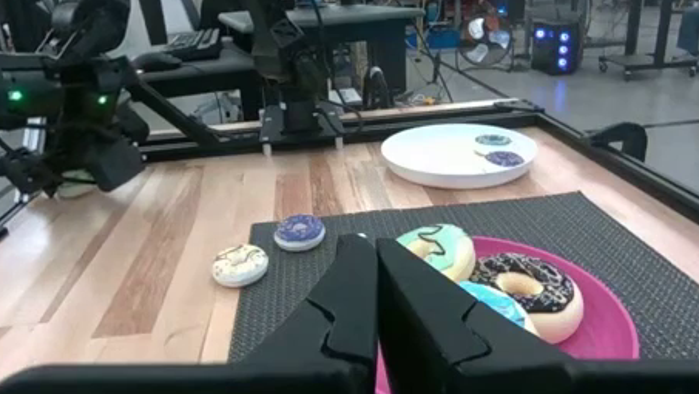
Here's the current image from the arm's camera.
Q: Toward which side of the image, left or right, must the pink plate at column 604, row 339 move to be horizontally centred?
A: left
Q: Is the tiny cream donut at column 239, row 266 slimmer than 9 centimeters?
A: yep
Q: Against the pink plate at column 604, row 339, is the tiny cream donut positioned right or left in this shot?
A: left
